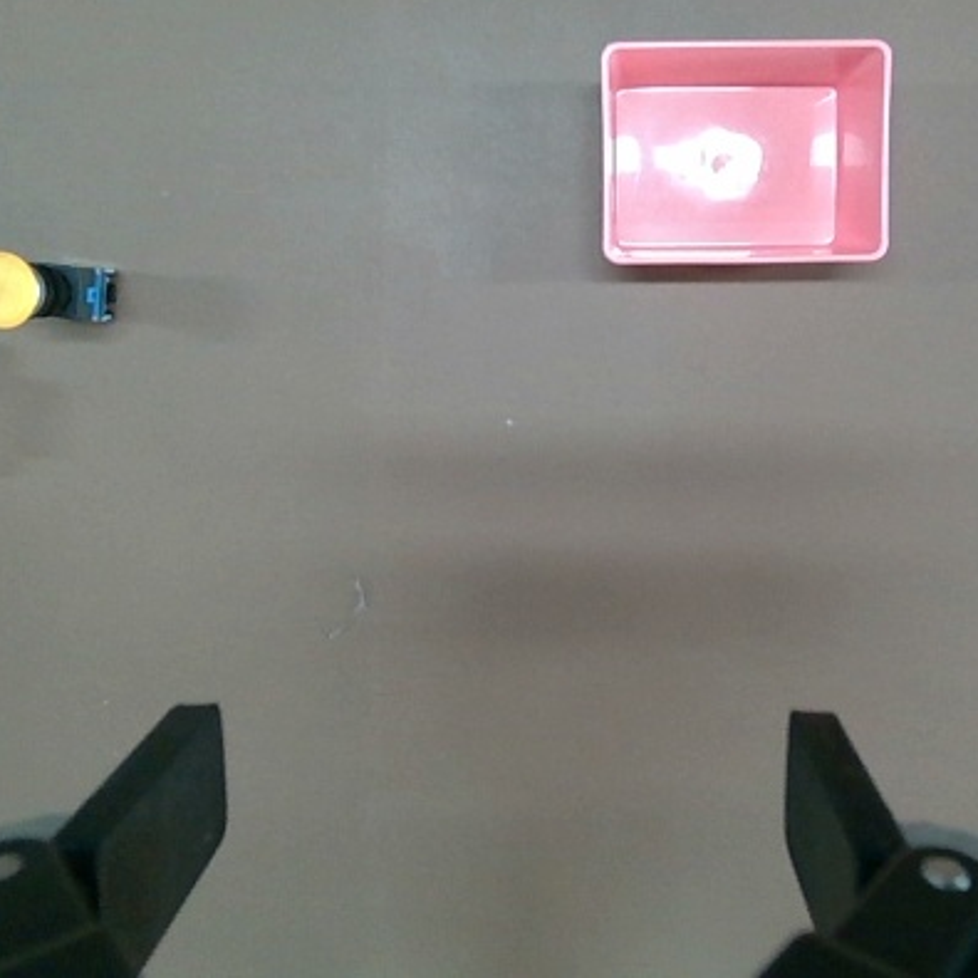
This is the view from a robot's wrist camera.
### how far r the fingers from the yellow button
About 0.431 meters

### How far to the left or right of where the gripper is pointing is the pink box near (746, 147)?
Right: 0.110 meters

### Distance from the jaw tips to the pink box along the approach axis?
About 0.401 meters

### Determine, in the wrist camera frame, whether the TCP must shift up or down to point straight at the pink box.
Up

